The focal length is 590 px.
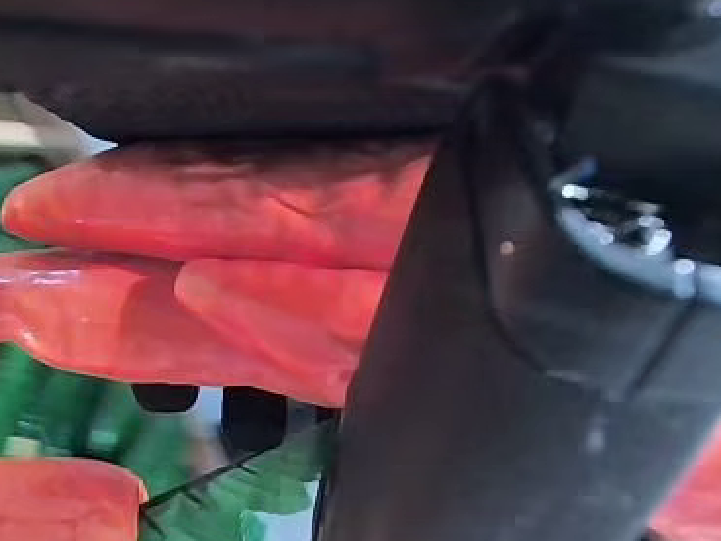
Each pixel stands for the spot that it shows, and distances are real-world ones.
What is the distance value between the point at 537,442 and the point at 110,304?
84 mm

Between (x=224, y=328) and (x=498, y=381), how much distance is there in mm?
57

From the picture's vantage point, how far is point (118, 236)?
0.362 ft

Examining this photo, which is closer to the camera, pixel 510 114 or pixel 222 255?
pixel 510 114

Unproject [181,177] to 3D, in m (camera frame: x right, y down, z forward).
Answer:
(-0.032, -0.016, 0.104)

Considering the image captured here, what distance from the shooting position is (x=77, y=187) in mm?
111

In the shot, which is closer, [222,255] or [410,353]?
[410,353]

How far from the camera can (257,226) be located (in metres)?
0.100

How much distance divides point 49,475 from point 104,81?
8.5 centimetres

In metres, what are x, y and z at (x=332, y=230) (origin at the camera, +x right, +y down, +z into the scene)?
(-0.004, -0.006, 0.095)

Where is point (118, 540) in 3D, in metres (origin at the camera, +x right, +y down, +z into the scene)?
(-0.045, 0.051, 0.105)

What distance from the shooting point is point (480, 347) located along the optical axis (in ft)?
0.201

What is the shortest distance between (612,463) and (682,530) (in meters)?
0.060

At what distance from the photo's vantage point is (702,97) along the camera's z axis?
0.058m

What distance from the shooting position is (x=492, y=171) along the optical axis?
0.059 m

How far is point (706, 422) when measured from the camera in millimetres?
64

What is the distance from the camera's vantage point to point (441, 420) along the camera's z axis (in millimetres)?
66

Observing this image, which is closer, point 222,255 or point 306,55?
point 306,55

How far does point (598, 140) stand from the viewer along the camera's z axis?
6.0 cm
